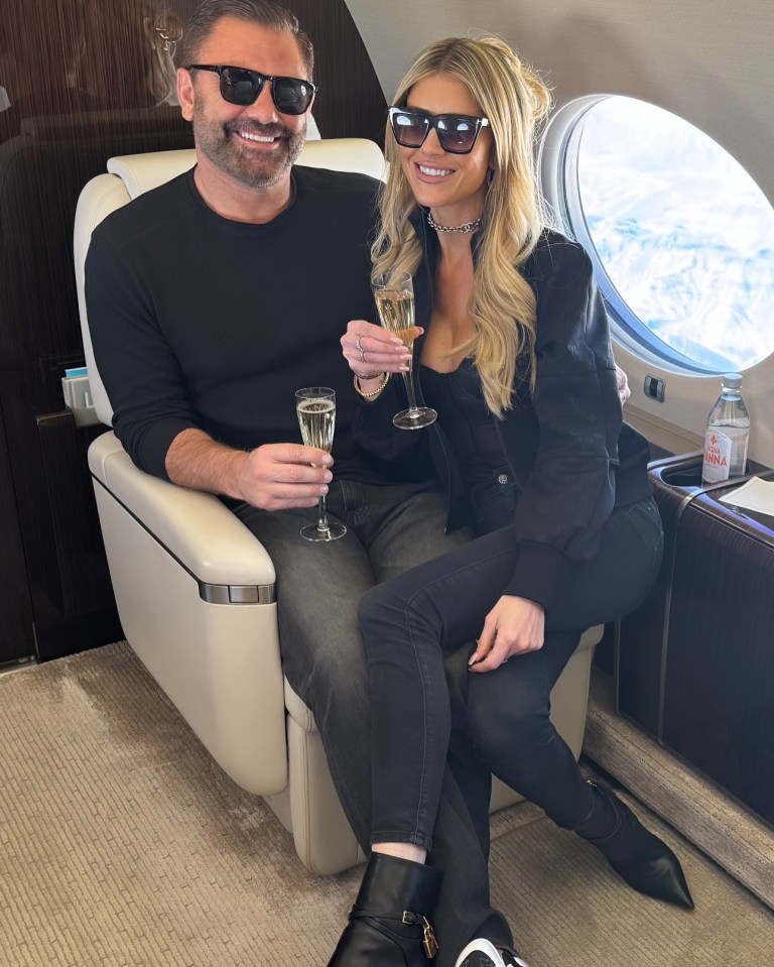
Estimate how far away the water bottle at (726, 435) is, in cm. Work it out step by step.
Endpoints: (733, 374), (722, 481)
Real size ≈ 22.6 cm
Size in the image = √((733 - 722)² + (481 - 374)²) = 108 px
Focal length ≈ 1100 px
Depth = focal length · real size / size in the image = 1100 · 22.6 / 108 = 230.2 cm
